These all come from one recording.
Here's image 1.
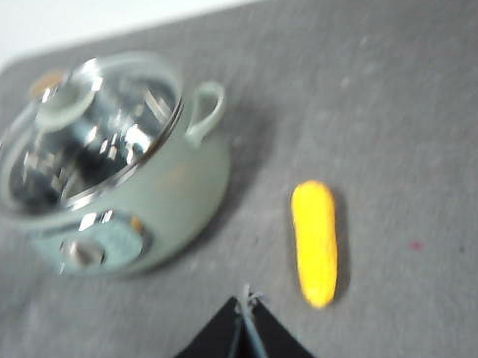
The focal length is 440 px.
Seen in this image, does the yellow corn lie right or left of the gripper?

Right

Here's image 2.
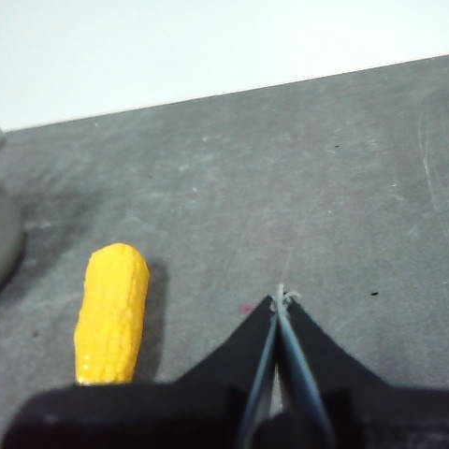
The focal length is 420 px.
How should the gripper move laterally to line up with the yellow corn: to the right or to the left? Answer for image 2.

Left

